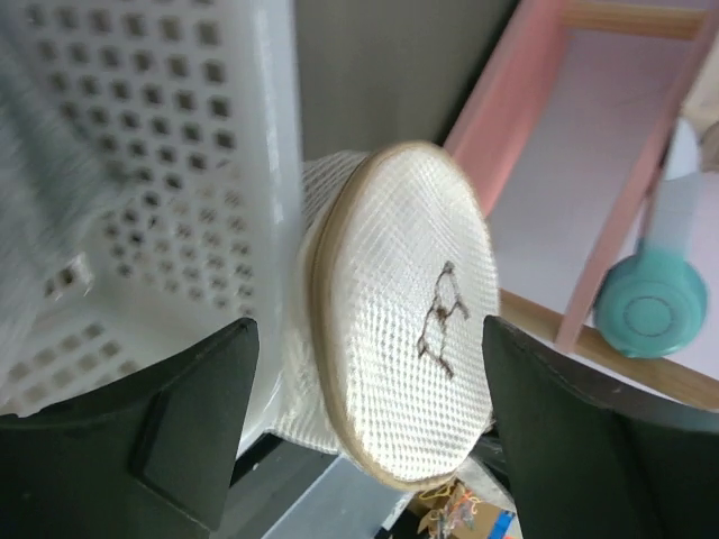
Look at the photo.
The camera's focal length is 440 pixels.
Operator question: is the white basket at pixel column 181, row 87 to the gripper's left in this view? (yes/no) Yes
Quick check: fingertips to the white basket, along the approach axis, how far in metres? About 0.048m
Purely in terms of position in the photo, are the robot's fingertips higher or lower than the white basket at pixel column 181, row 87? Lower
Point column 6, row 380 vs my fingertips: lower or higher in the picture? Lower
